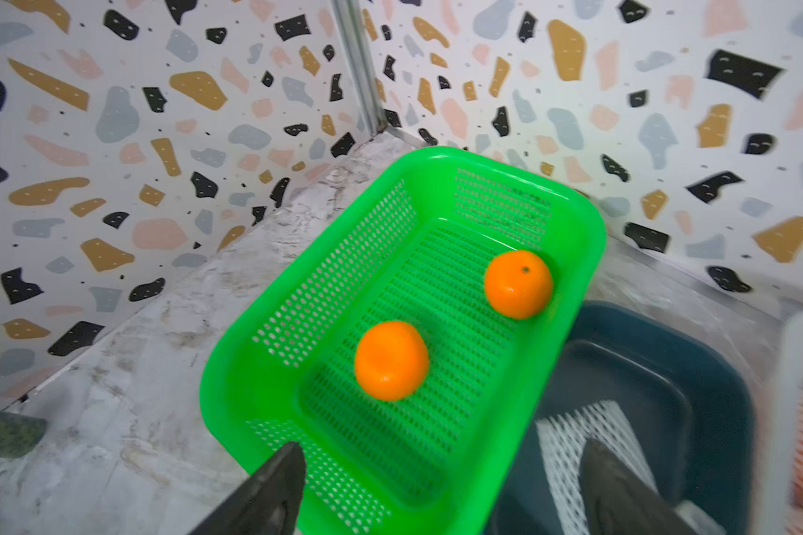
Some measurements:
From the wrist cam's viewpoint, getting the tool on the green basket seen at column 410, row 462 means going down.
Relative to my fingers, the green basket seen at column 410, row 462 is on my left.
To be level with the orange seen at column 391, row 351, the gripper must still advance eighteen centimetres.
For the fingertips to be even with the green basket seen at column 410, row 462, the arm must advance fourteen centimetres.
